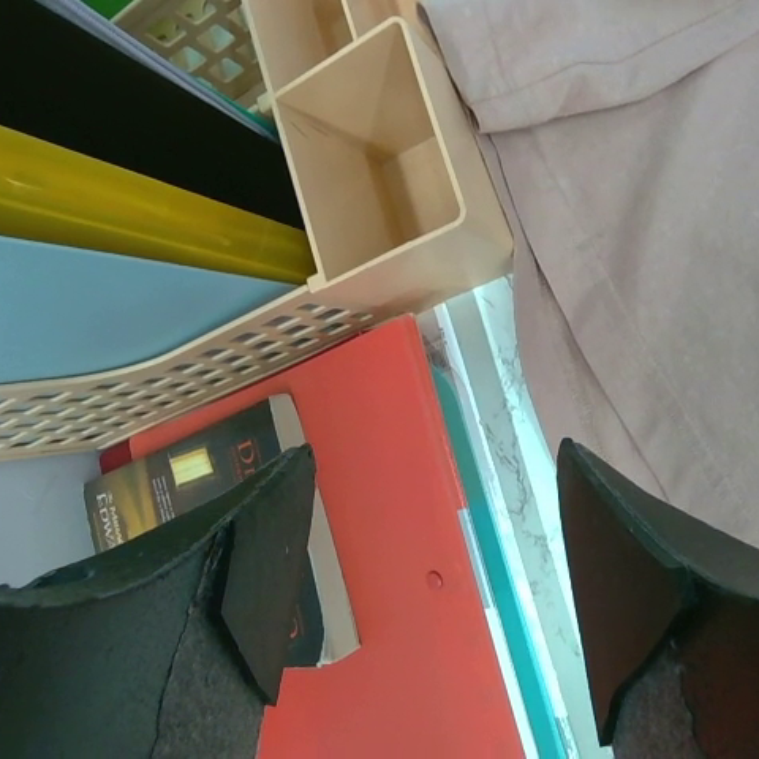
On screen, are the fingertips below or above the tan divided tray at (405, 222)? below
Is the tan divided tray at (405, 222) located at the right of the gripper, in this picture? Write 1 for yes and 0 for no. 0
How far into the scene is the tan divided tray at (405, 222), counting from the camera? around 31.9 cm
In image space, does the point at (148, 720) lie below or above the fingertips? below
